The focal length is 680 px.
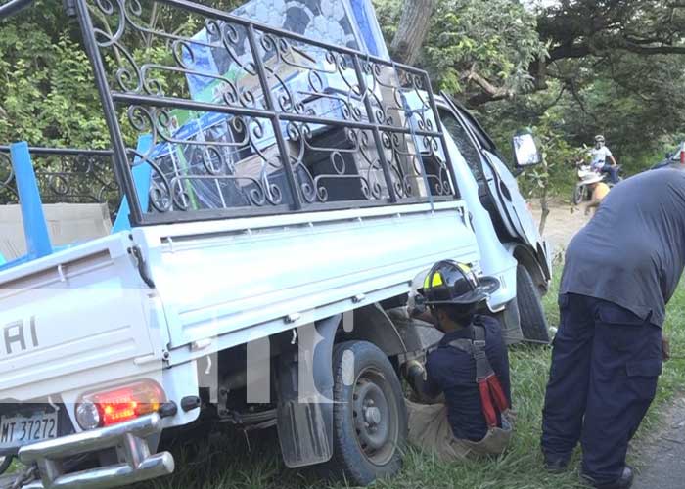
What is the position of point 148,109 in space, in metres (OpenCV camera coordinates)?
(-0.78, -0.55, 2.73)

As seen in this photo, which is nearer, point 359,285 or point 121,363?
point 121,363

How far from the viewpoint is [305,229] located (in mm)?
3109

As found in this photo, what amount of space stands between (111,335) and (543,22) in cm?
1744

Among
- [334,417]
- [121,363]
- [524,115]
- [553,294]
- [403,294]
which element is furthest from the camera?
[524,115]

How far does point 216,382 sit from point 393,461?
3.53 ft

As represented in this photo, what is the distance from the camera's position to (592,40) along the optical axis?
17.9 meters

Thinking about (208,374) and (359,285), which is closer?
(208,374)

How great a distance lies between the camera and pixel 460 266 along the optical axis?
3.50 metres

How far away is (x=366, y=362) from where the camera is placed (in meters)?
3.27

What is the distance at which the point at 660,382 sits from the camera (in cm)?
476

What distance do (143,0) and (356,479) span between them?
2.44m

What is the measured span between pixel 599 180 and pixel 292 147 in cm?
191

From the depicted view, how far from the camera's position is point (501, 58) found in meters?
12.3

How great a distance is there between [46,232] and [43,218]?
0.08 metres

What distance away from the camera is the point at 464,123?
560cm

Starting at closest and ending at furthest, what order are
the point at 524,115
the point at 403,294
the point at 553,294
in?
the point at 403,294
the point at 553,294
the point at 524,115

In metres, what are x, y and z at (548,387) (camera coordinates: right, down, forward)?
(1.06, 0.74, 3.47)

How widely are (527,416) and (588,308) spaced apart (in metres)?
1.11

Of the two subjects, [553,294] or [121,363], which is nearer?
[121,363]

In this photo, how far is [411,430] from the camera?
143 inches

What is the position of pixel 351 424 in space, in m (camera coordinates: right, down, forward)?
(0.04, 0.82, 3.06)

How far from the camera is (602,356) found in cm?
317
